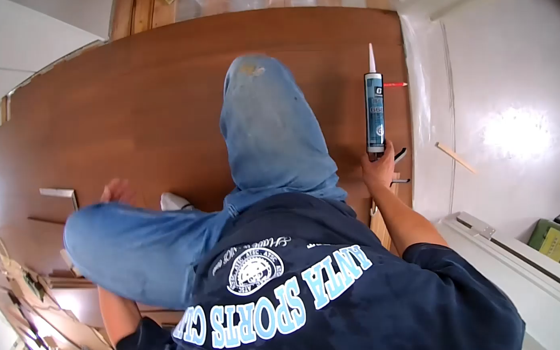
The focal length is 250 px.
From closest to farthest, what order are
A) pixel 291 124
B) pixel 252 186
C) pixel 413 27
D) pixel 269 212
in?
pixel 269 212 → pixel 291 124 → pixel 252 186 → pixel 413 27

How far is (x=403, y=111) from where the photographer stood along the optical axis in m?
0.705

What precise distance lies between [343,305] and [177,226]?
0.350 m

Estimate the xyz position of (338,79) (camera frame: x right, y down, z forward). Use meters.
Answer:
(0.161, -0.267, 0.646)

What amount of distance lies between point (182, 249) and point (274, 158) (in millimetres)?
257

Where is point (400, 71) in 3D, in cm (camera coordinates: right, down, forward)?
(38.5, -33.3, 68.3)

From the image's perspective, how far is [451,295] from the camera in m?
0.168

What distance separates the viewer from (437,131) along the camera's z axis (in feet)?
2.403

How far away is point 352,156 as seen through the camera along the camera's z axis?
73.1 centimetres

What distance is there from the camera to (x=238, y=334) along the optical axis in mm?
218

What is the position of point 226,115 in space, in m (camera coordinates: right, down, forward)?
(-0.120, -0.130, 0.534)

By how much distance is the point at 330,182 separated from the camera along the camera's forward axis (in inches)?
20.86

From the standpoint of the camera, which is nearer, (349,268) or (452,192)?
(349,268)

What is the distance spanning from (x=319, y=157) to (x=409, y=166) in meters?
0.433

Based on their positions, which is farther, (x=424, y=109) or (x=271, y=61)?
(x=424, y=109)

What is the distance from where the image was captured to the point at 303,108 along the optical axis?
516 millimetres

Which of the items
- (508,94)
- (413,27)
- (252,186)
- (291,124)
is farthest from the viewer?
(508,94)

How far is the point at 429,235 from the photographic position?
41.2 cm

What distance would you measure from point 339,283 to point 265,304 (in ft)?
0.281

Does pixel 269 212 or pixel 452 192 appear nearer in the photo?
pixel 269 212

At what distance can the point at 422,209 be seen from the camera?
2.656ft

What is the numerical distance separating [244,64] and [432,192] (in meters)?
0.771

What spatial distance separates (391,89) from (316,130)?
0.351 metres
